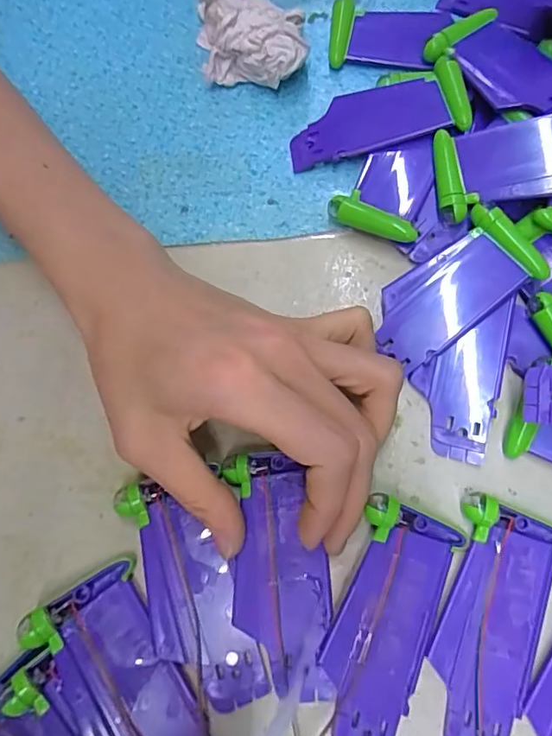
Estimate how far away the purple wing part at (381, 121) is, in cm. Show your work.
Edges: (290, 143), (468, 97)
Physical size ≈ 9.3 cm
Size in the image = √((468 − 290)² + (143 − 97)²) = 184 px
Focal length ≈ 510 px
Distance = focal length × physical size ÷ size in the image = 510 × 9.3 ÷ 184 = 25.8 cm
